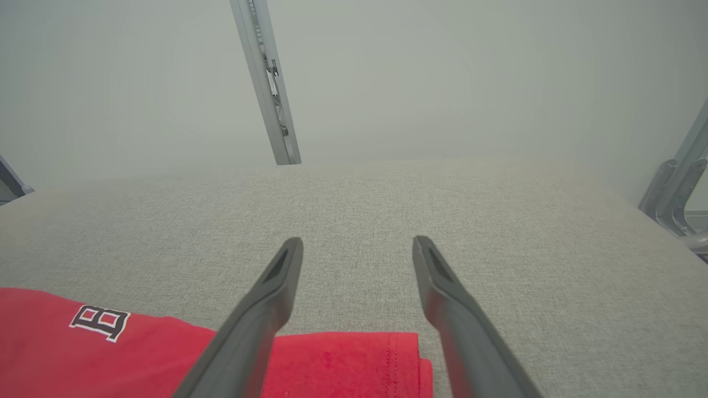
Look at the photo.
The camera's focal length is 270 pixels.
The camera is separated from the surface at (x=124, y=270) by 25.3 cm.
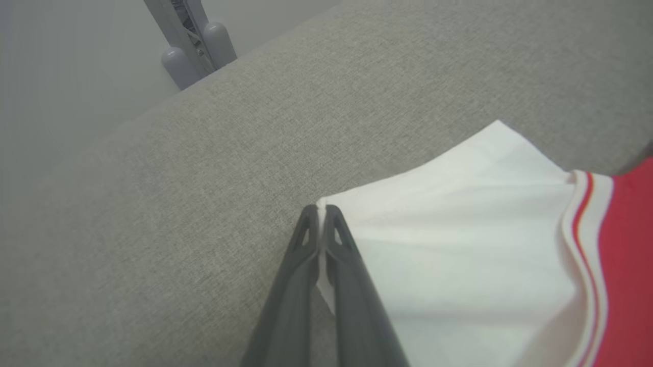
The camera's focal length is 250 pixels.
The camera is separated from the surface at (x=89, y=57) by 30.4 cm.
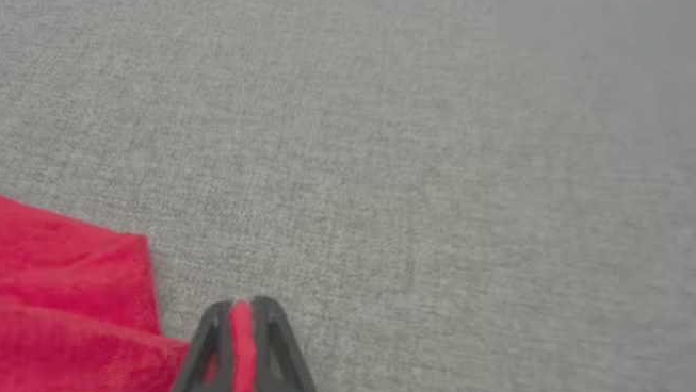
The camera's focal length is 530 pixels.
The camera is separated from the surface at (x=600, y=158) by 14.0 cm.
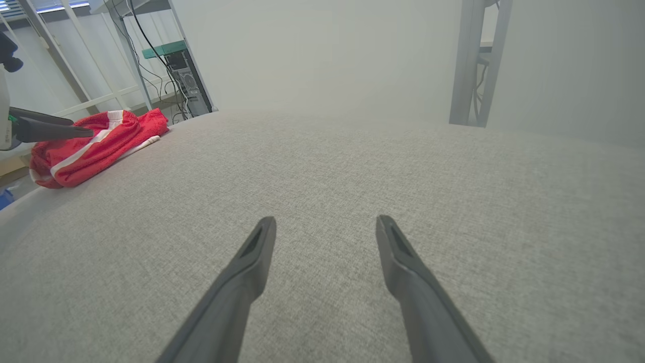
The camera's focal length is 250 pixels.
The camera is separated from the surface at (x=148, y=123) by 38.8 cm.
